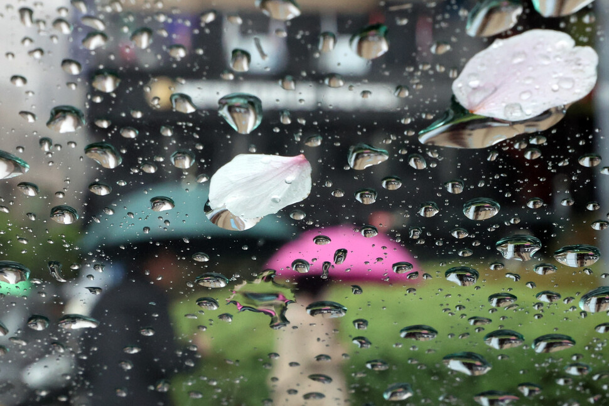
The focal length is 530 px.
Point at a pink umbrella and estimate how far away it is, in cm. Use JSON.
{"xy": [344, 257], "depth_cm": 301.0}
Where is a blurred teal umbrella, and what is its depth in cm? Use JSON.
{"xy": [169, 220], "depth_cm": 293.4}
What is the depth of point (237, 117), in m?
2.594
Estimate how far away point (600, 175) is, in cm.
277.1
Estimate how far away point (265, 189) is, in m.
2.905
